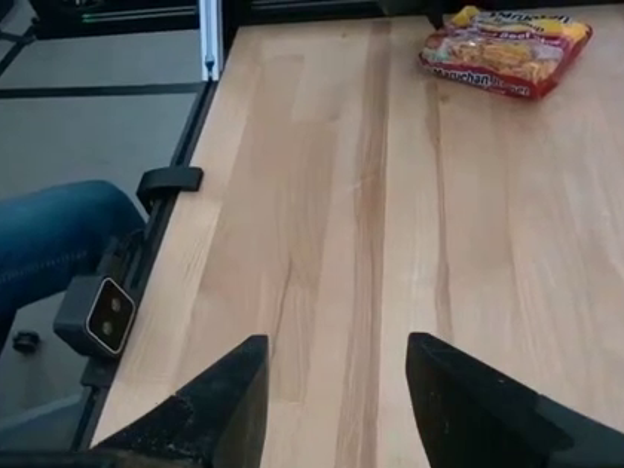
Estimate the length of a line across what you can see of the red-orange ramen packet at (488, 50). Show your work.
True size ≈ 13.5 cm
Endpoints: (425, 44), (573, 60)
Size in pixels = sqrt((573 - 425)^2 + (60 - 44)^2) = 149 px
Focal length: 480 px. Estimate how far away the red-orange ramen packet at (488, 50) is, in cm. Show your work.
Depth = focal length * true size / size in pixels = 480 * 13.5 / 149 = 43.5 cm
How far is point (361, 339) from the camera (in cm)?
32.6
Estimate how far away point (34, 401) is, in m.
1.222
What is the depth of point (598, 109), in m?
0.419
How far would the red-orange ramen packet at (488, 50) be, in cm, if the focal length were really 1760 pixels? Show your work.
Depth = focal length * true size / size in pixels = 1760 * 13.5 / 149 = 159.5 cm
